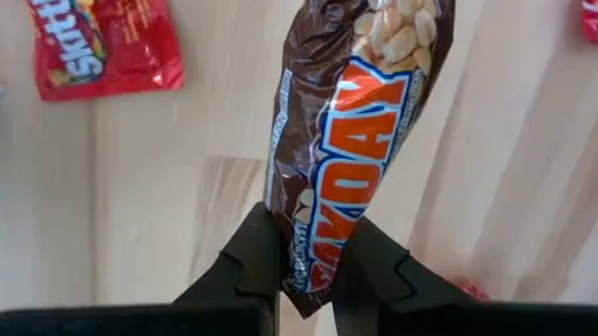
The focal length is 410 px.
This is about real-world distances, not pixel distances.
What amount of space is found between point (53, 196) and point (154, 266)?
68 mm

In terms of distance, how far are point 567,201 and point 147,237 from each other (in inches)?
10.12

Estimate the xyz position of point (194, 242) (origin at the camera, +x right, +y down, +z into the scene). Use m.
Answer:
(-0.060, 0.043, 0.232)

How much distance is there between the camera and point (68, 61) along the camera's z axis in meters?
0.17

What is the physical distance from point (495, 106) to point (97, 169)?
21.7cm

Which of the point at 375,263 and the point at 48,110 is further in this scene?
the point at 48,110

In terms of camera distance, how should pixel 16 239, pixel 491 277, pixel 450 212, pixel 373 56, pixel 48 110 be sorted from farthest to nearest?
pixel 491 277 > pixel 450 212 > pixel 16 239 > pixel 48 110 > pixel 373 56

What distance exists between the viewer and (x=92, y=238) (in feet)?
0.72

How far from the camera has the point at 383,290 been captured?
0.07 m

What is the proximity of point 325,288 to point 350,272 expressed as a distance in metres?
0.01

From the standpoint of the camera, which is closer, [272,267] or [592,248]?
[272,267]

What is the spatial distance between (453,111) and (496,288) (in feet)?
0.45

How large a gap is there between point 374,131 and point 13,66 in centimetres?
18.3

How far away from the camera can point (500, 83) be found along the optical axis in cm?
22.6

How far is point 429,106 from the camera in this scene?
0.22 m

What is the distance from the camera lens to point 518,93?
0.23 metres

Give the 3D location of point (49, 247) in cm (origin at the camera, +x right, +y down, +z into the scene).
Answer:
(-13.9, 4.4, 21.7)

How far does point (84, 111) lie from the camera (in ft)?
0.62

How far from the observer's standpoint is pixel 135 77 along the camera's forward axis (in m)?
0.18

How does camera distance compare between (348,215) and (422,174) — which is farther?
(422,174)

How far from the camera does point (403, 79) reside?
0.07m

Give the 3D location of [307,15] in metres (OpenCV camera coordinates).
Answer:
(0.001, -0.027, 0.071)

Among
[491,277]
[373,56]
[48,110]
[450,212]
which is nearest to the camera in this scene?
[373,56]
